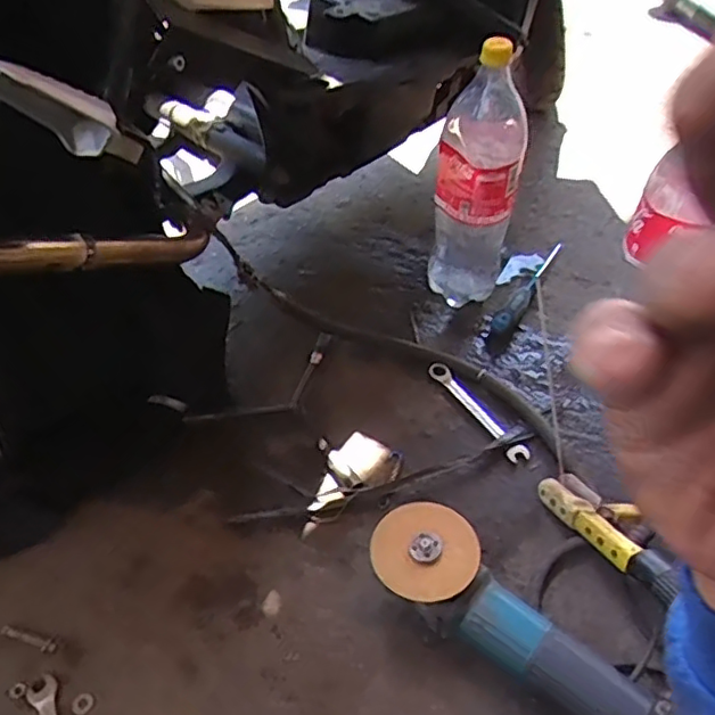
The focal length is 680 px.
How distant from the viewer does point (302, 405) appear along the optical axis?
2.636 ft

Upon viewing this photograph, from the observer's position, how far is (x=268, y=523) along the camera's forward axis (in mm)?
706

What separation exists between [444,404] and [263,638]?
0.34 meters

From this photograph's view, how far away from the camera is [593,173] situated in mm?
2440

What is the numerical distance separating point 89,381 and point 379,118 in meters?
0.43

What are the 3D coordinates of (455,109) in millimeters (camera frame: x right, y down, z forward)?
(111, -278, 764)

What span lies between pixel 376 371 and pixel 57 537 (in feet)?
1.30

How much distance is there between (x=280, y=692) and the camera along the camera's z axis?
1.978 ft

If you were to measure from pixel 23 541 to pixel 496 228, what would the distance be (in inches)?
24.22

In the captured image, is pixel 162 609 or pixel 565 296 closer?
pixel 162 609

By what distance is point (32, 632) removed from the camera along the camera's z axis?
0.63m

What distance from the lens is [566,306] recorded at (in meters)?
0.94

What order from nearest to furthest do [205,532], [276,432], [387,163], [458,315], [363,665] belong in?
[363,665] → [205,532] → [276,432] → [458,315] → [387,163]

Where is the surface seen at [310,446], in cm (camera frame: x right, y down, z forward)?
(-5.3, 10.1, 76.8)

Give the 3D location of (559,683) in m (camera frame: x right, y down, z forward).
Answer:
(0.166, 0.268, 0.559)

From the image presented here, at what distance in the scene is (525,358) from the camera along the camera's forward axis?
0.87m

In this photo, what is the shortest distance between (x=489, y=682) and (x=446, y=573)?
102 millimetres

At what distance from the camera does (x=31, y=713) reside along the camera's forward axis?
0.58 meters

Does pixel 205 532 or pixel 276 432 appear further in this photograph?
pixel 276 432

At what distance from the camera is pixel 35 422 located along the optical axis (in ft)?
2.09

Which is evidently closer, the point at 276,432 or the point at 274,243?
the point at 276,432

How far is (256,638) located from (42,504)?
247 mm

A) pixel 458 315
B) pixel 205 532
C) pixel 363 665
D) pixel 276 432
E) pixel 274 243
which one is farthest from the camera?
pixel 274 243
